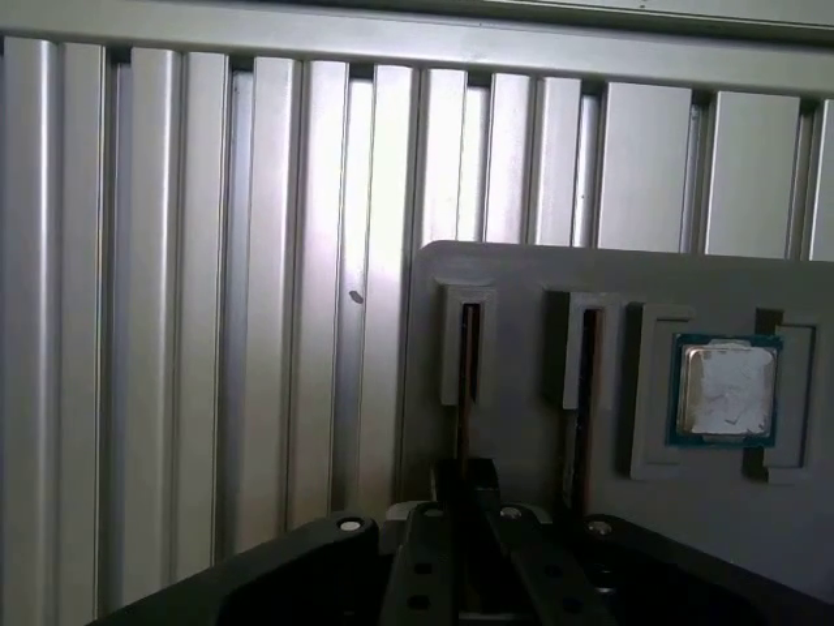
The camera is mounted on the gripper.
How wide is the processor chip from the gripper's point of view in m? -> 0.035
